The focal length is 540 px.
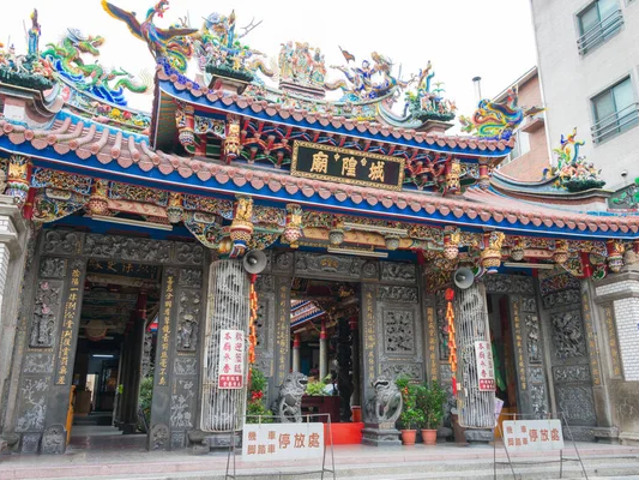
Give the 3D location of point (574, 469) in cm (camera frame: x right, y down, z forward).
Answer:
(374, 336, 790)

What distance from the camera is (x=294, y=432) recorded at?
20.6 feet

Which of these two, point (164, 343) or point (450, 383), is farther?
point (450, 383)

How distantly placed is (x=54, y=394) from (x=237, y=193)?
13.4 ft

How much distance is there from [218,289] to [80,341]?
14.5m

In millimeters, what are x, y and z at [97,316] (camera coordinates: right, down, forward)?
(-6592, 2262, 15955)

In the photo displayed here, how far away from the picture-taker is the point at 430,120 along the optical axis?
11146mm

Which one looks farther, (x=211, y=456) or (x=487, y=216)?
(x=487, y=216)

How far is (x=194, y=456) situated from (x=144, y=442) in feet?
10.0

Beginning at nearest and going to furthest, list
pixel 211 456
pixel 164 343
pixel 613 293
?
pixel 211 456 < pixel 164 343 < pixel 613 293

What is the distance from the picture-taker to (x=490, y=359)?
9.48 metres

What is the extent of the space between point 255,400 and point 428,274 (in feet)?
14.0

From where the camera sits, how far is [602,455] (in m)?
8.53

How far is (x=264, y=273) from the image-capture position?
981cm

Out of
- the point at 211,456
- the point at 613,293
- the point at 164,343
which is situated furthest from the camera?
the point at 613,293

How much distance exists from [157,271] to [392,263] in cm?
466

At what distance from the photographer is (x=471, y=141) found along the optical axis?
10.4 m

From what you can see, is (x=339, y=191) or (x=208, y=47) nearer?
(x=339, y=191)

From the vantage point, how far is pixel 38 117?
8.58 meters

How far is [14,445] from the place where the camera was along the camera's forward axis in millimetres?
7605

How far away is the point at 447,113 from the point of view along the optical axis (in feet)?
36.9

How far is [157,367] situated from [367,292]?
4.12 metres

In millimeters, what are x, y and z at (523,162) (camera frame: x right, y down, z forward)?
(8780, -3332, 23237)
